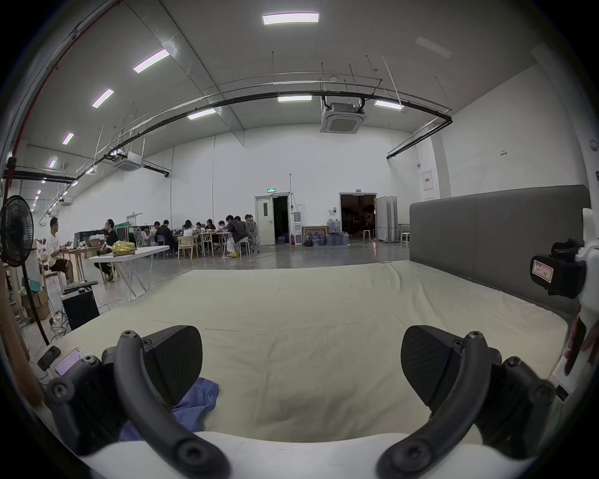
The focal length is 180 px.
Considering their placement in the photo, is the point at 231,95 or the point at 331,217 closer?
the point at 231,95

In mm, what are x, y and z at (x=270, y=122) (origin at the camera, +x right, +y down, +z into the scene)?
(-1260, -5069, 6527)

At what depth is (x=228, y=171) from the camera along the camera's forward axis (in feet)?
22.861

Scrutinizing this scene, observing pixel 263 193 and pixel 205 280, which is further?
pixel 263 193

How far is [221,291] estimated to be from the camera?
36.59 inches

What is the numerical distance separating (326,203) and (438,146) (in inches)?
232.10

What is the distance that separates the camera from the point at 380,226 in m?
6.753

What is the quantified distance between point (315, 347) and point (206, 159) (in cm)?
872.7

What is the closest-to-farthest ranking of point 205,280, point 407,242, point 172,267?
point 205,280 < point 172,267 < point 407,242

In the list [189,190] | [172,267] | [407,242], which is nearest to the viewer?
[172,267]

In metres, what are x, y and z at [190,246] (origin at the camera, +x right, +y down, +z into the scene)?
(-3.253, 0.192, 4.664)

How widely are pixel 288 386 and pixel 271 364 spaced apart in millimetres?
92

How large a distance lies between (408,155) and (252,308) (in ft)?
30.345

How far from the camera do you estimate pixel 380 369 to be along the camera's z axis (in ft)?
1.082

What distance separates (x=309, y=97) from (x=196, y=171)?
5800mm

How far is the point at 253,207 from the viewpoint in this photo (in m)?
7.124

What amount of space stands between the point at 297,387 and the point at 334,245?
637.3 centimetres

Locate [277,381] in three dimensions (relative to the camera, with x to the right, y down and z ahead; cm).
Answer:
(-5.2, 32.9, 32.6)

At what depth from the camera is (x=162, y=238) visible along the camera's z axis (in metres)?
4.529

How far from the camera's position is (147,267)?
360.1cm

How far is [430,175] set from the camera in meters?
6.103

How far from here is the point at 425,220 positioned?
115.0cm

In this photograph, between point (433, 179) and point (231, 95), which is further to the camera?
point (433, 179)
